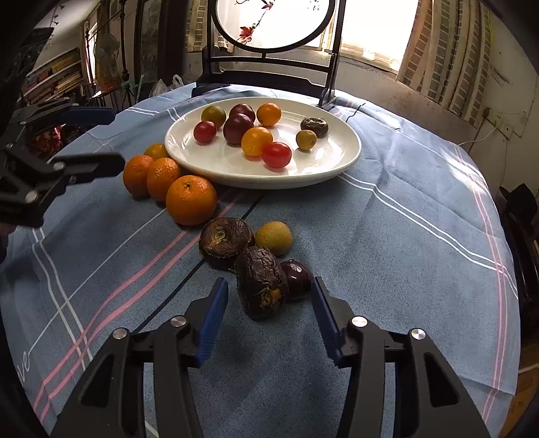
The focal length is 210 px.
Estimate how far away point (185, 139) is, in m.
0.249
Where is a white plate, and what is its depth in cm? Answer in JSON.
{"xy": [223, 163], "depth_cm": 22.5}
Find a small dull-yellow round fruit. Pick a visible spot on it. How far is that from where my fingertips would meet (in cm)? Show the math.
Where the fingertips would meet: at (272, 286), depth ≈ 12.9 cm
Small dull-yellow round fruit: at (274, 236), depth ≈ 14.8 cm
Forward = object depth - fingertip depth = 14.8 - 12.9 = 1.9 cm
Right of the fingertips ≈ 0.1 cm
Down from the fingertips ≈ -3.1 cm
Distance = sqrt(forward^2 + right^2 + down^2) = sqrt(1.9^2 + 0.1^2 + (-3.1)^2) = 3.6 cm
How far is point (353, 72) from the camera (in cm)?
77.4
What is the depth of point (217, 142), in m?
0.256
